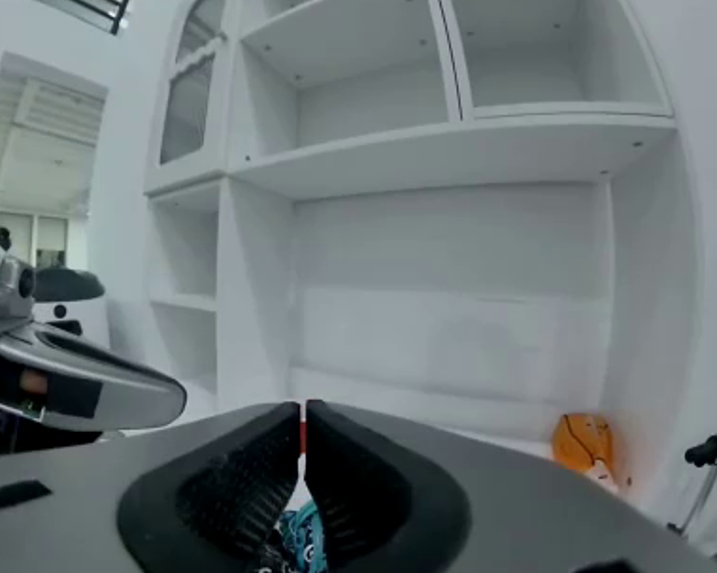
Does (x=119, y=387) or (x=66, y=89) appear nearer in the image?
(x=119, y=387)

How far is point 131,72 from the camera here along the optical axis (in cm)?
107.6

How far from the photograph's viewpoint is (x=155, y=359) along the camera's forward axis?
595mm

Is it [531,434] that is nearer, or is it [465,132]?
[465,132]

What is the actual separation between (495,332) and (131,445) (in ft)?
1.953

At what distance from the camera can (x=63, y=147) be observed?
1.703 metres

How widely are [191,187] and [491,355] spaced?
701mm

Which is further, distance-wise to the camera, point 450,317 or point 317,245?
point 317,245

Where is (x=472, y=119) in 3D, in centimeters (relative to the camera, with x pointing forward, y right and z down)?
(32.0, 15.1, -20.5)

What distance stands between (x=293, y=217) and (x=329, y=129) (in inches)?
9.60

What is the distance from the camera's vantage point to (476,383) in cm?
56.4

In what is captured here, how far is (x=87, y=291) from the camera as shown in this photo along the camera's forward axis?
32.94 inches

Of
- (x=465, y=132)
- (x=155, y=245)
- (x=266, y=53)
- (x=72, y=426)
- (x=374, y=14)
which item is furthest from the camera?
(x=155, y=245)

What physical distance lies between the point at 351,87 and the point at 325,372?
0.714m

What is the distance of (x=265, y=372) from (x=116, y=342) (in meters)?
1.068

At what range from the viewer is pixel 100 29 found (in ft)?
3.422

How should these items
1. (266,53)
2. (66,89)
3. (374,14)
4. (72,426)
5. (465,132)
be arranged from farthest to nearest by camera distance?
(66,89)
(266,53)
(374,14)
(465,132)
(72,426)

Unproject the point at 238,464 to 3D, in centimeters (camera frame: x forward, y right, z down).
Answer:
(6.9, -3.2, 5.2)

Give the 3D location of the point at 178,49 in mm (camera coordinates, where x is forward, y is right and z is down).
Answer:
(502, -453, -630)

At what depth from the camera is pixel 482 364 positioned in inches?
22.09

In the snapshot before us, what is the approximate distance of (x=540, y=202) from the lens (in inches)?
19.92

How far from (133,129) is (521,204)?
1.656 m

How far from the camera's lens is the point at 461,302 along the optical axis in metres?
0.574
